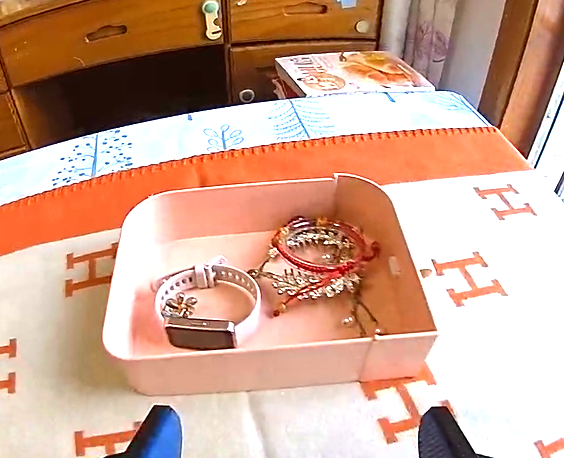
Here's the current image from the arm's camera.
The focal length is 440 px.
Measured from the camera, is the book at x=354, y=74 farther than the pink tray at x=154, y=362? yes
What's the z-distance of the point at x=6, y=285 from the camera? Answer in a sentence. Relative to the camera, the point at x=6, y=285 sits at a depth of 30.0 cm.
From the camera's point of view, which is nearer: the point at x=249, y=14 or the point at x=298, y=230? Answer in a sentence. The nearer to the camera, of the point at x=249, y=14 and the point at x=298, y=230, is the point at x=298, y=230.
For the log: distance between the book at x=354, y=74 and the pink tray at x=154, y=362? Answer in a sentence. The distance separating the book at x=354, y=74 and the pink tray at x=154, y=362 is roughly 67.3 cm.
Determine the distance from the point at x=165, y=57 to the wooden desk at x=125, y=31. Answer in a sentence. A string stretched from the point at x=165, y=57 to the wooden desk at x=125, y=31 would measure 15.7 cm.
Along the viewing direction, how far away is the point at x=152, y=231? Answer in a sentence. The point at x=152, y=231 appears at a camera distance of 30.6 cm.
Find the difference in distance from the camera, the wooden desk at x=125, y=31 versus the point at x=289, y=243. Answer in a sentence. From the camera, the wooden desk at x=125, y=31 is more distant than the point at x=289, y=243 by 51.6 cm.
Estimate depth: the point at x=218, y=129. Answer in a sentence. In camera coordinates, the point at x=218, y=129 has a depth of 44.2 cm.
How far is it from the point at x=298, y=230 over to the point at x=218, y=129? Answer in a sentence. The real-world distance between the point at x=298, y=230 and the point at x=218, y=129 is approximately 18.2 cm.
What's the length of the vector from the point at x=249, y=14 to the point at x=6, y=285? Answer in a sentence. The point at x=249, y=14 and the point at x=6, y=285 sit about 75.6 cm from each other.
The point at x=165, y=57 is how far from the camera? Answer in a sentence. The camera sees the point at x=165, y=57 at a depth of 97.2 cm.
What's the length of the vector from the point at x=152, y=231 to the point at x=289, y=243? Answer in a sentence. The point at x=289, y=243 lies at a distance from the point at x=152, y=231 of about 9.8 cm.
